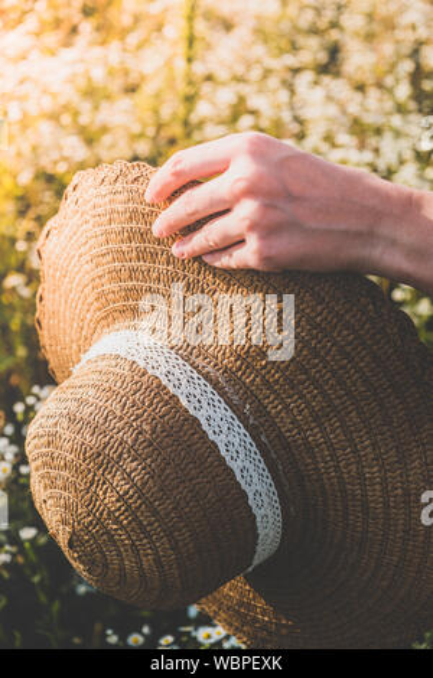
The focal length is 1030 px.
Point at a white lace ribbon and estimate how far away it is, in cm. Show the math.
Location: (211, 426)
Endpoints: (130, 331), (280, 535)
Apparent span = √((280 − 130)² + (535 − 331)²) = 253 px
Real span ≈ 18.0 cm
Depth = focal length × real span / apparent span = 1030 × 18.0 / 253 = 73.3 cm
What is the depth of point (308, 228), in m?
0.700
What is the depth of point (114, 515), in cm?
72.0
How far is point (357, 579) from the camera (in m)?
0.783
